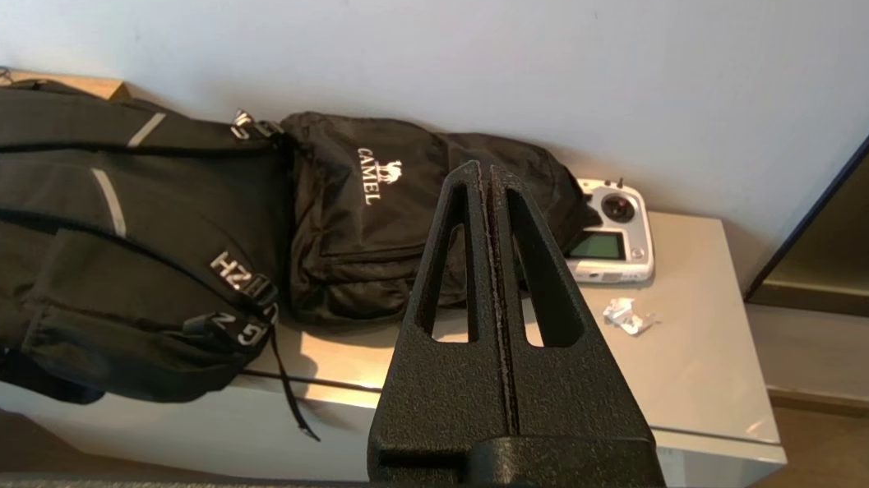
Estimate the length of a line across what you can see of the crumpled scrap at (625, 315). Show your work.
Actual size ≈ 5.4 cm
Opposite edges: (610, 300), (642, 332)
Apparent size = √((642 - 610)² + (332 - 300)²) = 45 px
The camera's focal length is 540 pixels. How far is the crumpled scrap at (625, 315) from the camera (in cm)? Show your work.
Depth = focal length × actual size / apparent size = 540 × 5.4 / 45 = 64.8 cm
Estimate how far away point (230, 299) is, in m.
0.516
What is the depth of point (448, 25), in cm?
63.6
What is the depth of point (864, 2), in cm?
55.0
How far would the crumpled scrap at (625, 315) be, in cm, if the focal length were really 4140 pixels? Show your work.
Depth = focal length × actual size / apparent size = 4140 × 5.4 / 45 = 496.8 cm
